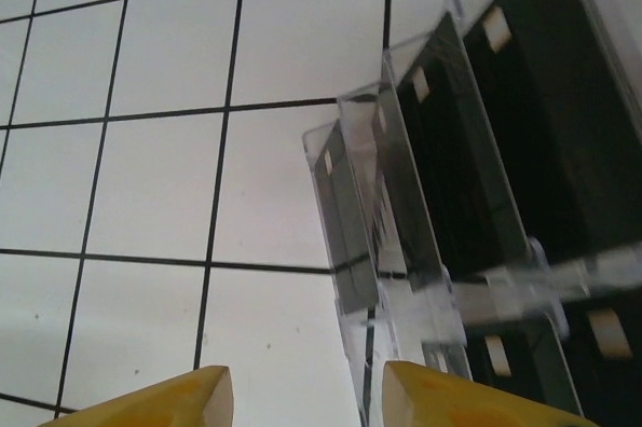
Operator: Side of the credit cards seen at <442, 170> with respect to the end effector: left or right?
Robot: right
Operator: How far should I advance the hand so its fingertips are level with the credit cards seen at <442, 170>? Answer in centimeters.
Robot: 7.8
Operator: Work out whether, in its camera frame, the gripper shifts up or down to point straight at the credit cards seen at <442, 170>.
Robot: up
